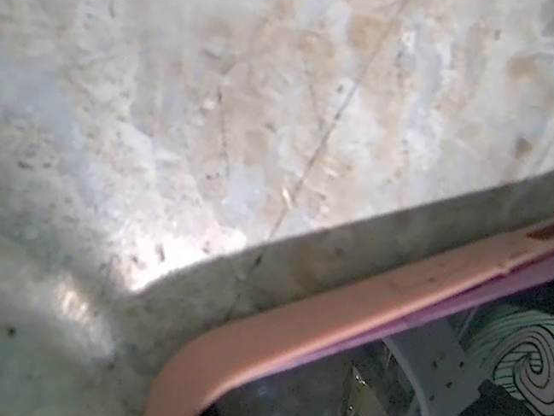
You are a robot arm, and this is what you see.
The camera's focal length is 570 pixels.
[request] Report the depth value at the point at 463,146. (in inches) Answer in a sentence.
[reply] Relative to the camera, the point at 463,146 sits at a depth of 4.8 inches.
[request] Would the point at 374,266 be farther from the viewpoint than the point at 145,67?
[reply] Yes.
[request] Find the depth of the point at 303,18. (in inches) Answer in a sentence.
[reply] The range from the camera to the point at 303,18 is 3.5 inches.
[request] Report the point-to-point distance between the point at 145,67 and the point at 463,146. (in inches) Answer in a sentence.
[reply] In the real scene, the point at 145,67 and the point at 463,146 are separated by 2.8 inches, point to point.
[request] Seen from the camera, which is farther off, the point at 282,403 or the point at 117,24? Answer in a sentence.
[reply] Between the point at 282,403 and the point at 117,24, the more distant from the lens is the point at 282,403.
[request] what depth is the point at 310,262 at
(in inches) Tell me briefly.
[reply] The point at 310,262 is at a depth of 4.3 inches.
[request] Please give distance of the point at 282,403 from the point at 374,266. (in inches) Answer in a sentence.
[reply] The actual distance between the point at 282,403 and the point at 374,266 is close to 1.4 inches.
